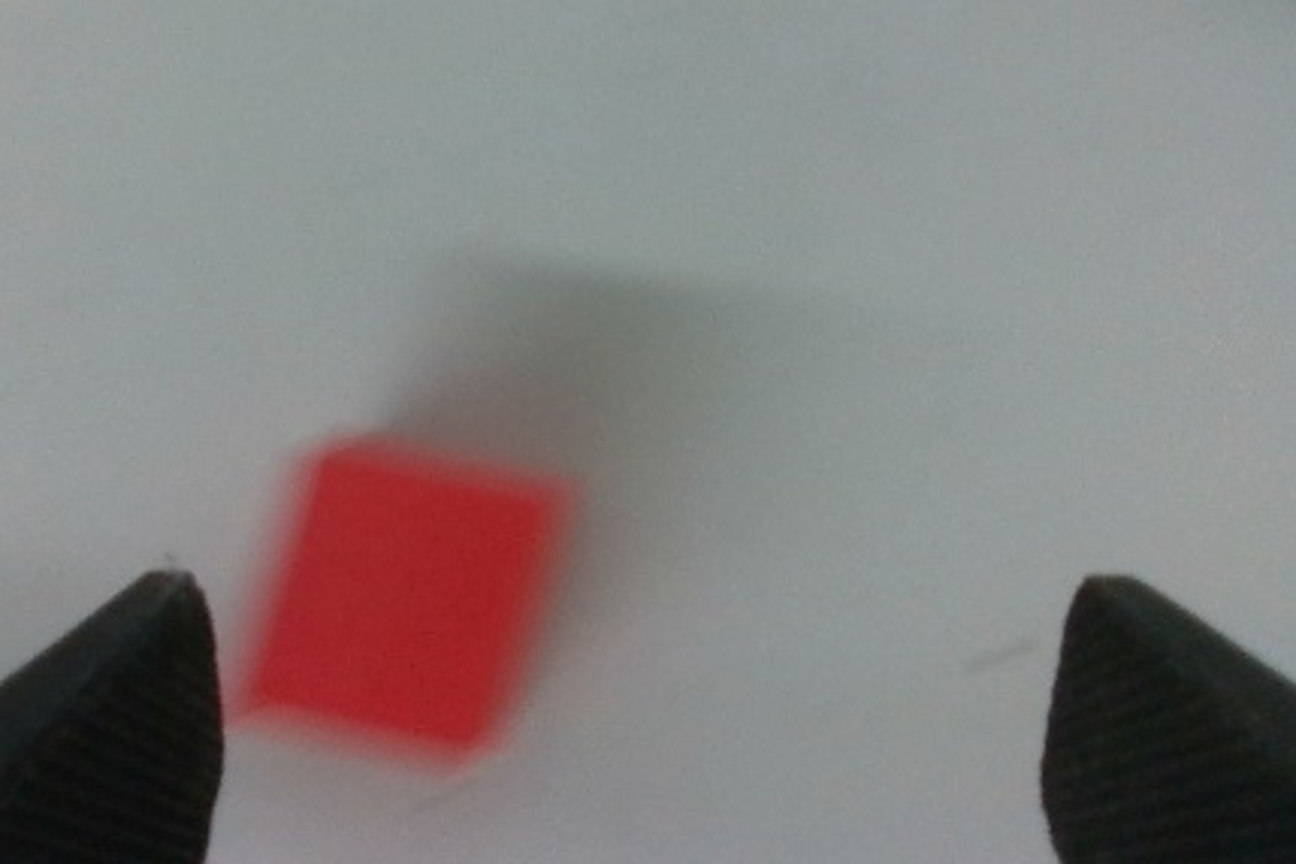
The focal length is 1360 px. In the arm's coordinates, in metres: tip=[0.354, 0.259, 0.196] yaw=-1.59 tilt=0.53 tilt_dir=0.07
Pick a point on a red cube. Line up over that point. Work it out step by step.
Red cube: pixel (397, 626)
Where the gripper would land: (627, 604)
Error right in the image ≈ -0.040 m
Error up in the image ≈ -0.002 m
Image right, in the arm's axes = (cos(yaw), sin(yaw)) = (cos(-1.59), sin(-1.59)) = (-0.019, -1.000)
Image up, in the arm's axes = (-sin(yaw), cos(yaw)) = (1.000, -0.019)
Move = error right · image right + error up · image up = -0.040 · (-0.019, -1.000) + (-0.002) · (1.000, -0.019) = (-0.001, 0.040) m
New position = tip + move = (0.354, 0.259) + (-0.001, 0.040) = (0.353, 0.299) m
Length of the move = √((-0.001)² + 0.040²) = 0.040 m
Lined up before the move (within 0.02 m)? 0.040 ≥ 0.02, so no
